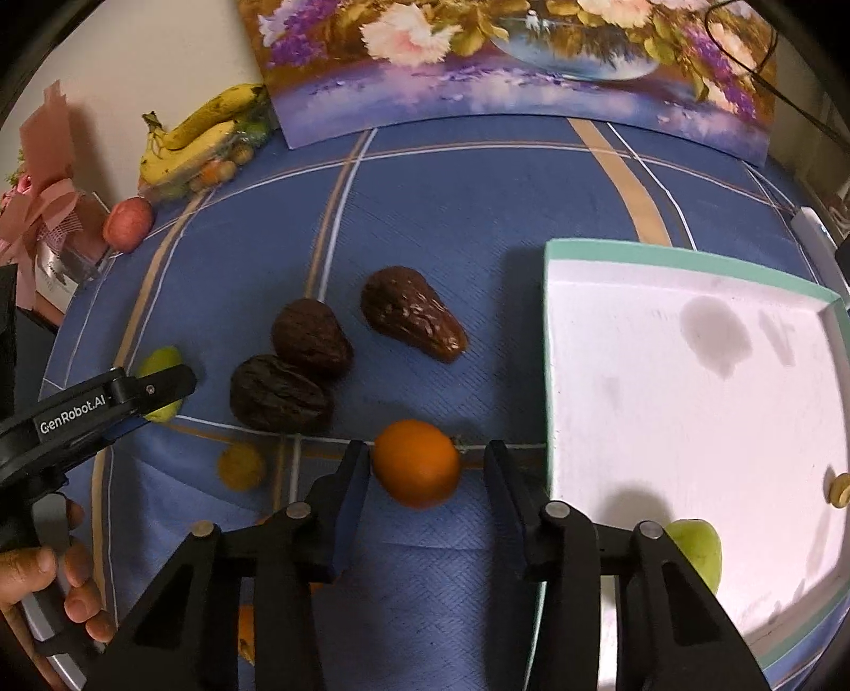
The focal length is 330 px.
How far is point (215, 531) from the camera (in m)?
0.064
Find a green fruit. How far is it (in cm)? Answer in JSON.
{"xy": [163, 358], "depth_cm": 16.4}
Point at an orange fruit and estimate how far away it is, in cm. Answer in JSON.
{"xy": [414, 459], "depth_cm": 11.0}
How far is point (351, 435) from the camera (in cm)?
15.0
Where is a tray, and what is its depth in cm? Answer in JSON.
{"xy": [697, 375], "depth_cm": 12.5}
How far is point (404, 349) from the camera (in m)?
0.161
